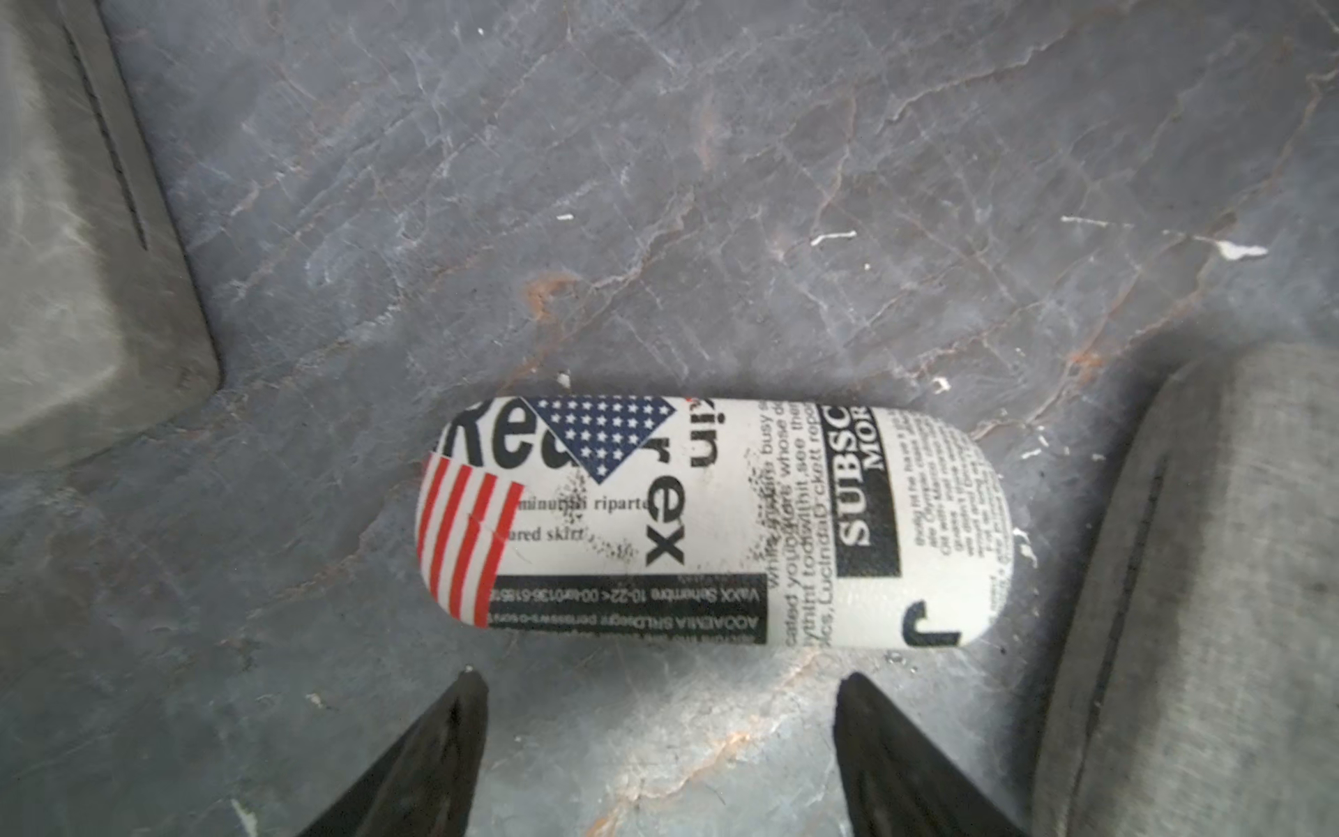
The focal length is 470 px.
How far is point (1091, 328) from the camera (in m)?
0.15
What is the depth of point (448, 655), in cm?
15.0
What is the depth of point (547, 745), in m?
0.15
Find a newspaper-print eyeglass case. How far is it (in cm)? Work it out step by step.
Pixel: (710, 521)
Edges: (417, 505), (1013, 535)
Apparent size = sqrt((1013 - 417)**2 + (535 - 505)**2) = 597 px
Physical size ~ 15.7 cm
Depth = focal length * physical size / apparent size = 470 * 15.7 / 597 = 12.4 cm
